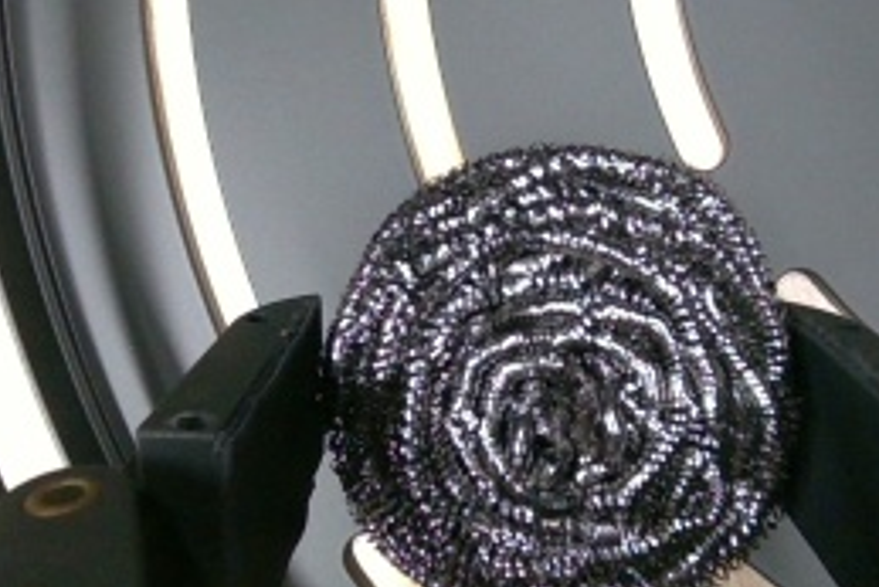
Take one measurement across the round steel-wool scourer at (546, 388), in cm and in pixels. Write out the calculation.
True span ≈ 4.5 cm
Endpoints: (337, 388), (785, 388)
Span in pixels = 785 - 337 = 448 px
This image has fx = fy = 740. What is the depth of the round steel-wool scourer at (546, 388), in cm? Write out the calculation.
Distance = focal length * true span / span in pixels = 740 * 4.5 / 448 = 7.4 cm
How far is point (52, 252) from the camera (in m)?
0.124
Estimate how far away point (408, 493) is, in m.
0.073
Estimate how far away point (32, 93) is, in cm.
12.4
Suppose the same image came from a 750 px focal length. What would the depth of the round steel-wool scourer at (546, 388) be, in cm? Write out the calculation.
Distance = focal length * true span / span in pixels = 750 * 4.5 / 448 = 7.5 cm
